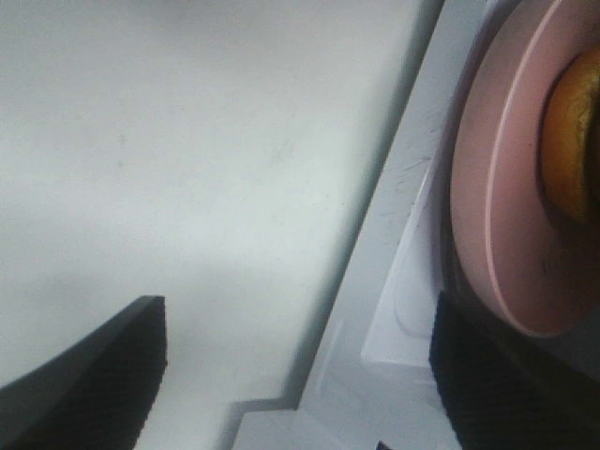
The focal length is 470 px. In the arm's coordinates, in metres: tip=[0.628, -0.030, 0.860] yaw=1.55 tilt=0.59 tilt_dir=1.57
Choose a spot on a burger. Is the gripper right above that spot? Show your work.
Burger: at (576, 132)
Where the gripper would land: (156, 205)
Gap right in the picture ≈ 0.213 m
Gap up in the picture ≈ 0.021 m
Picture right, in the arm's axes = (cos(yaw), sin(yaw)) = (cos(1.55), sin(1.55)) = (0.021, 1.000)
Picture up, in the arm's axes = (-sin(yaw), cos(yaw)) = (-1.000, 0.021)
Move = gap right × picture right + gap up × picture up = 0.213 × (0.021, 1.000) + 0.021 × (-1.000, 0.021) = (-0.017, 0.213) m
New position = tip + move = (0.628, -0.030) + (-0.017, 0.213) = (0.611, 0.183) m
Length of the move = √((-0.017)² + 0.213²) = 0.214 m
Lined up (within 0.02 m)? 0.214 ≥ 0.02, so no
